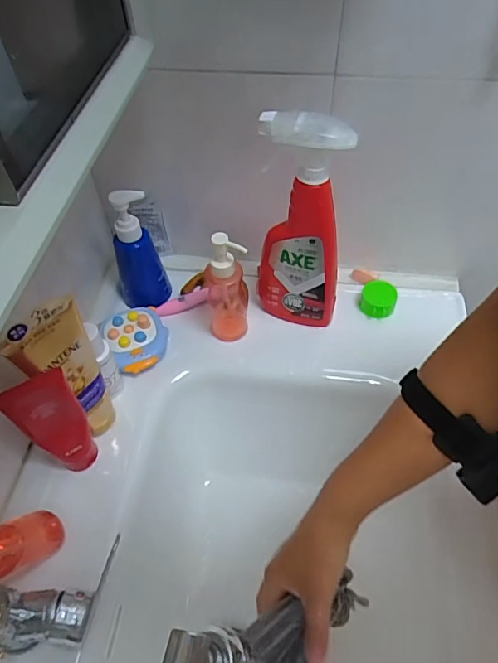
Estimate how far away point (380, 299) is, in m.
0.606
